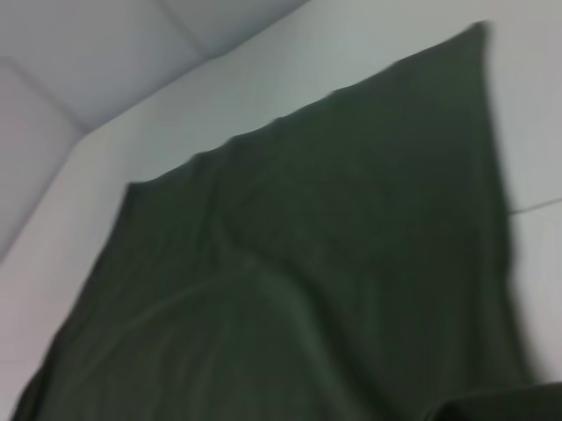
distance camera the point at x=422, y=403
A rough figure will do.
About 0.30 m

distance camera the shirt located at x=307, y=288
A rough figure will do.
About 0.42 m

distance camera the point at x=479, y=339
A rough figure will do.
About 0.31 m

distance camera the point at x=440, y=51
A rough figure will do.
About 0.53 m

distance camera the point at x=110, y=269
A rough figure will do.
About 0.66 m

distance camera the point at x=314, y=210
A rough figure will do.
About 0.49 m

